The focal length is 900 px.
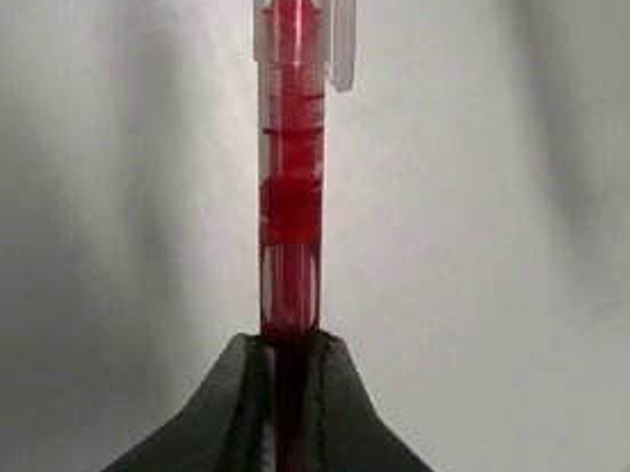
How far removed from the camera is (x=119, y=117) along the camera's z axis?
0.237 m

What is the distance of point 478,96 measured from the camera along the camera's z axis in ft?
0.842

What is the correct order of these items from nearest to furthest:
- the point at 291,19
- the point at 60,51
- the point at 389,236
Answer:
the point at 291,19 → the point at 60,51 → the point at 389,236

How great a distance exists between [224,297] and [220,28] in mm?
73

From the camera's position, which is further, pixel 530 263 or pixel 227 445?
pixel 530 263

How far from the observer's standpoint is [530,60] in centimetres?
25.9

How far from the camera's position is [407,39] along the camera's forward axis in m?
0.250

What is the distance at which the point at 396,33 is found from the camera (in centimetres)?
24.9

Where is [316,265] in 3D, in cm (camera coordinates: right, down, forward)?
(0.0, 0.5, 14.3)

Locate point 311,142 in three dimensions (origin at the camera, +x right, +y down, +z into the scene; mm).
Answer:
(0, -14, 136)

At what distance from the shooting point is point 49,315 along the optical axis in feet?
0.784

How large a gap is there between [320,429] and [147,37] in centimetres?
16.0

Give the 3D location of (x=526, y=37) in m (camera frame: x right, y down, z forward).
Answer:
(0.061, -0.057, 0.258)

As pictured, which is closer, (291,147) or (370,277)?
(291,147)

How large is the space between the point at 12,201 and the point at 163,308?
48 mm

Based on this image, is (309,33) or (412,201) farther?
(412,201)

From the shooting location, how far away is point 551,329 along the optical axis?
27.1 cm

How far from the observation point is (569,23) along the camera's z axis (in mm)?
260

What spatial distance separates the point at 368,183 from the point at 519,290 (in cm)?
5.7

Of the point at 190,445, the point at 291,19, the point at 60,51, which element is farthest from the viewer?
the point at 60,51

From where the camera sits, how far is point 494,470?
272 millimetres

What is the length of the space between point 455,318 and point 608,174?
0.209 feet

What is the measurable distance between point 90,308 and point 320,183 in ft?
0.400
